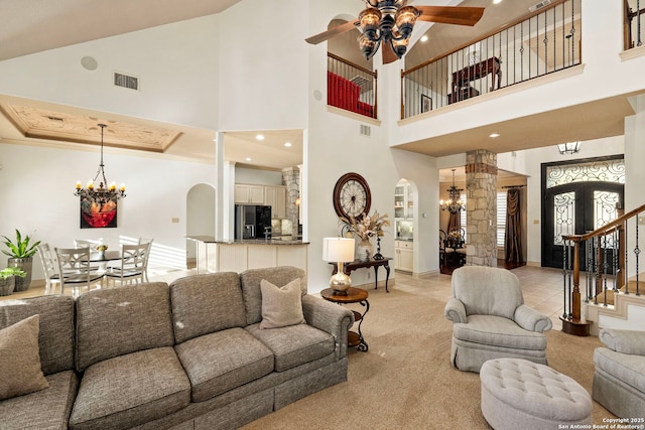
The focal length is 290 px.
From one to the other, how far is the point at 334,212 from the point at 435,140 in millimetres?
2387

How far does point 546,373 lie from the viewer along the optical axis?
6.63 ft

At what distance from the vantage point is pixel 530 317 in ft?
8.65

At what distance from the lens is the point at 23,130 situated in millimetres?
5188

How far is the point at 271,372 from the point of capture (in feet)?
6.97

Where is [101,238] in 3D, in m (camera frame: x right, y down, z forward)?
(-4.84, 0.51, 6.40)

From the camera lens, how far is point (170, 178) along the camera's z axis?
23.9ft

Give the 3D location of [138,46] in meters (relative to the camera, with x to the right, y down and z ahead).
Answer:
(-2.63, -2.41, 4.18)

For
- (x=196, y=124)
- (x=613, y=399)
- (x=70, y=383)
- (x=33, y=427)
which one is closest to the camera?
(x=33, y=427)

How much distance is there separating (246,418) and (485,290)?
99.9 inches

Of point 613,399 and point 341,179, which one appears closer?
point 613,399

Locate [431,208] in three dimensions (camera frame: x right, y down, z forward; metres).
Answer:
(2.60, -0.14, 6.96)

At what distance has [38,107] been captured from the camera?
373 cm

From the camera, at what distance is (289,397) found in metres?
2.19

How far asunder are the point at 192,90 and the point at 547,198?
29.8 feet

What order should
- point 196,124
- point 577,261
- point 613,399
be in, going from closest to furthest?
point 613,399, point 577,261, point 196,124

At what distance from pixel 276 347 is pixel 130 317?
107 centimetres

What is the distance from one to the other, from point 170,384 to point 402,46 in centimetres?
322

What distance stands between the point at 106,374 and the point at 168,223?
6117 millimetres

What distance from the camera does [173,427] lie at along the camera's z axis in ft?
5.63

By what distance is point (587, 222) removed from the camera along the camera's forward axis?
7.35 m

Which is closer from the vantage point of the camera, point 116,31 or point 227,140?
point 116,31

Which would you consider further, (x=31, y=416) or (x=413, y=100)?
(x=413, y=100)
